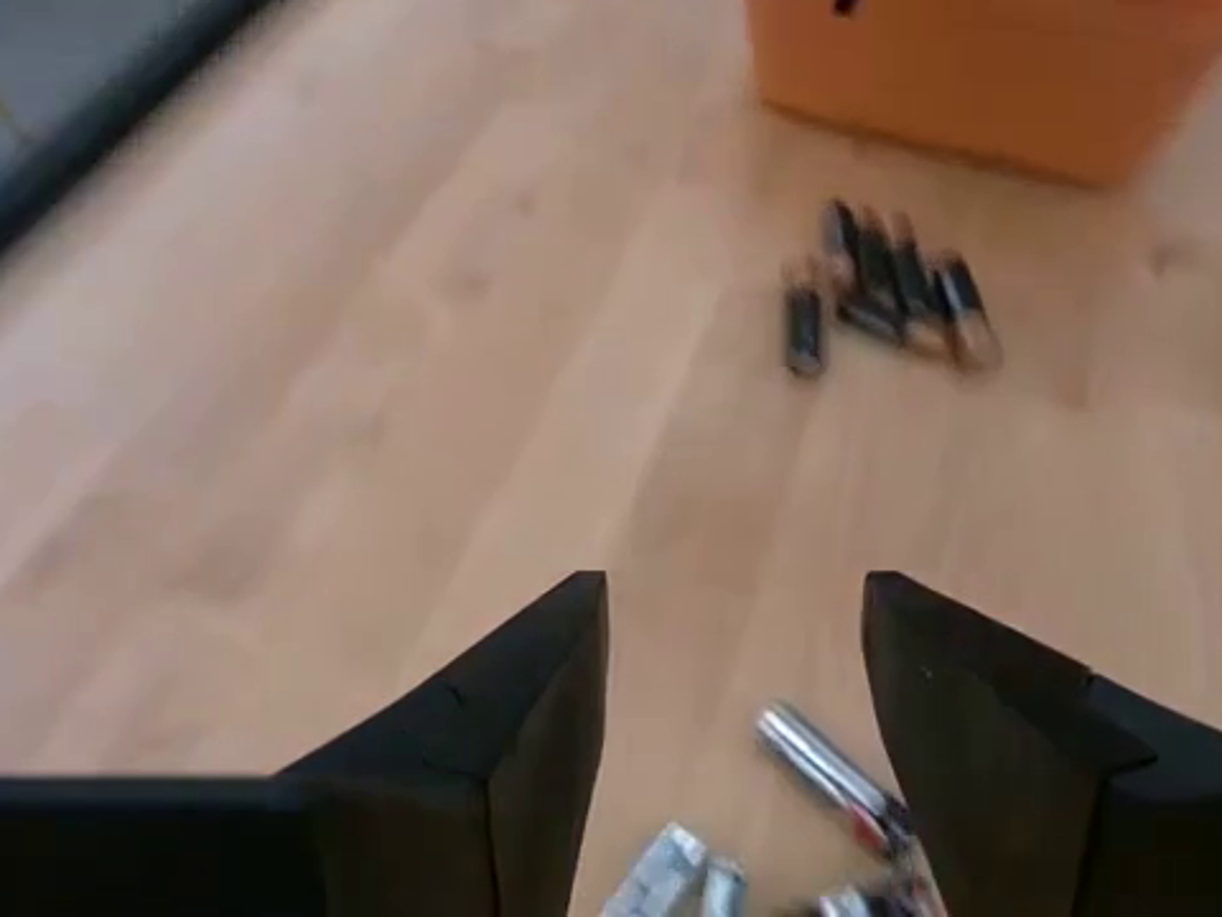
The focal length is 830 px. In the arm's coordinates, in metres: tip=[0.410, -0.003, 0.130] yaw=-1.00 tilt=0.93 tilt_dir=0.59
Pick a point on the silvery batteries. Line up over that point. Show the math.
Silvery batteries: at (821, 775)
Going straight down, the gripper lands at: (725, 815)
Offset right in the picture ~ 0.027 m
Offset up in the picture ~ 0.009 m
Picture right, in the arm's axes = (cos(yaw), sin(yaw)) = (cos(-1.00), sin(-1.00)) = (0.540, -0.841)
Picture up, in the arm's axes = (-sin(yaw), cos(yaw)) = (0.841, 0.540)
Move = offset right * picture right + offset up * picture up = 0.027 * (0.540, -0.841) + 0.009 * (0.841, 0.540) = (0.022, -0.018) m
Goal = tip + move = (0.410, -0.003) + (0.022, -0.018) = (0.432, -0.021) m
Distance to move = sqrt(0.022**2 + (-0.018)**2) = 0.028 m
Lined up before the move (within 0.02 m)? 0.028 >= 0.02, so no
